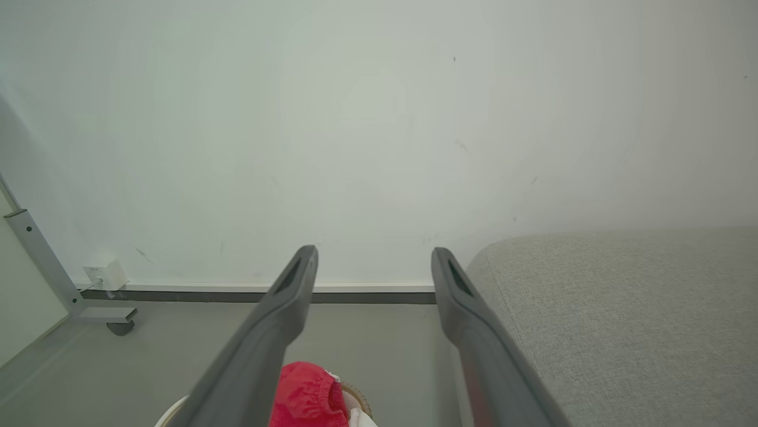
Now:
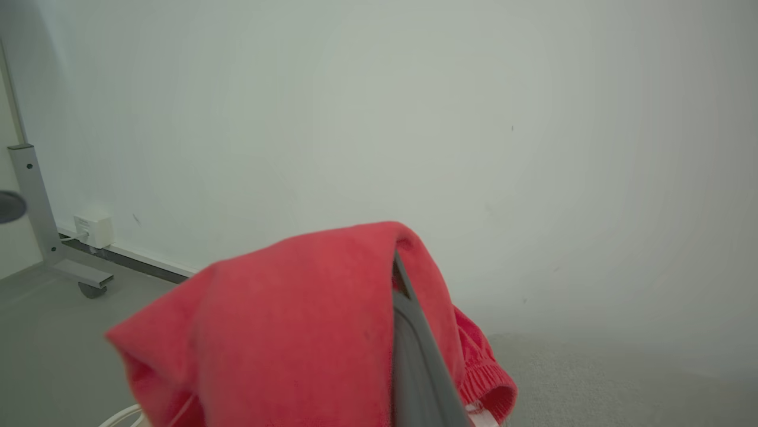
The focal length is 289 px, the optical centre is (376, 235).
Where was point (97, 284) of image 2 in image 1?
[124, 320]
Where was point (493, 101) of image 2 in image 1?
[429, 36]
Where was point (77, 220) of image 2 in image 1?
[87, 270]
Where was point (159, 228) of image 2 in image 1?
[164, 255]
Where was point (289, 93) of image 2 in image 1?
[241, 88]
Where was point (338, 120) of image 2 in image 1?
[293, 99]
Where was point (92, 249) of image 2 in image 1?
[110, 293]
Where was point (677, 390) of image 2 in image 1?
[658, 239]
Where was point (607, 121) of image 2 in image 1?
[539, 23]
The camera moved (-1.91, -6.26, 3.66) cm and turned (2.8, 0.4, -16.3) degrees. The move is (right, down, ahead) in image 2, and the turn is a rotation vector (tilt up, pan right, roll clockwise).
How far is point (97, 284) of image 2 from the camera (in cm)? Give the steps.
Match in image 1: (124, 320)
Lens distortion: too large to triangulate
Estimated depth ≈ 71.6 cm
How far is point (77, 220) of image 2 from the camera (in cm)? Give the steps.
Match in image 1: (87, 270)
Lens distortion: too large to triangulate
Estimated depth ≈ 80.6 cm
